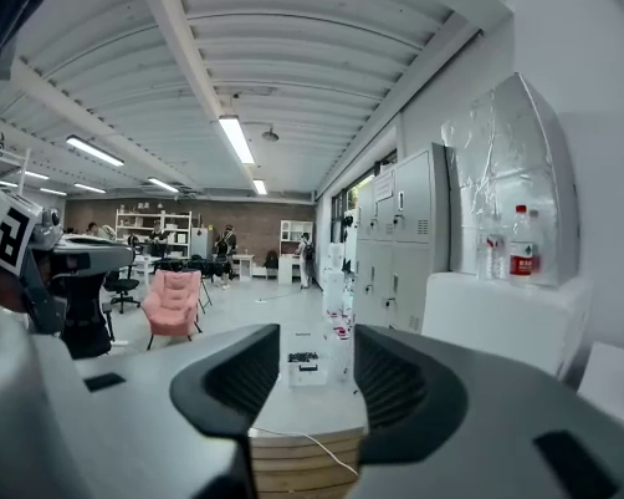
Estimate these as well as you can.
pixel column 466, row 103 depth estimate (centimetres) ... 77
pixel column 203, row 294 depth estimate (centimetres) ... 371
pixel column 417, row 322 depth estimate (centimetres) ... 79
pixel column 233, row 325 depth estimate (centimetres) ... 269
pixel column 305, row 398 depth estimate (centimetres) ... 143
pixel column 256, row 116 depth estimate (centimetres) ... 195
